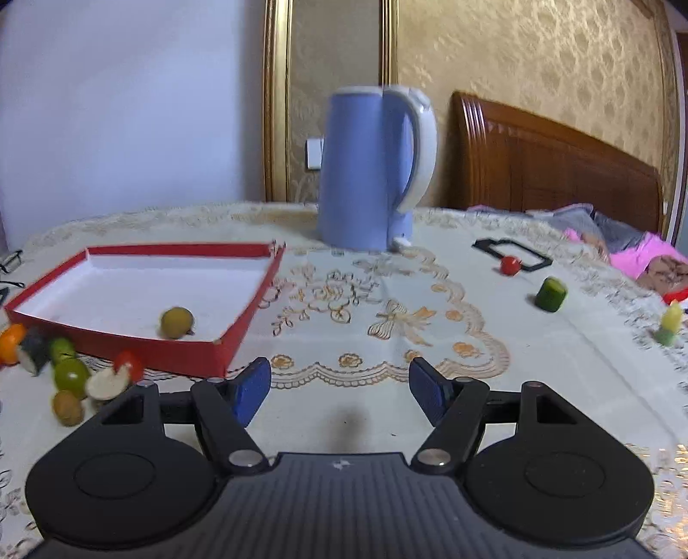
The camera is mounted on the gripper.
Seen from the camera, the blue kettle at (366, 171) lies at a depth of 0.411 m.
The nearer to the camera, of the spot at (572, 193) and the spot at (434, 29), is the spot at (434, 29).
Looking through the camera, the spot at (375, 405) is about 0.204 m away.
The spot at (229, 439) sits 0.062 m from the camera.
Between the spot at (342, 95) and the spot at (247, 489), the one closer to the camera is the spot at (247, 489).
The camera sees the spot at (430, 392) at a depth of 0.108 m.
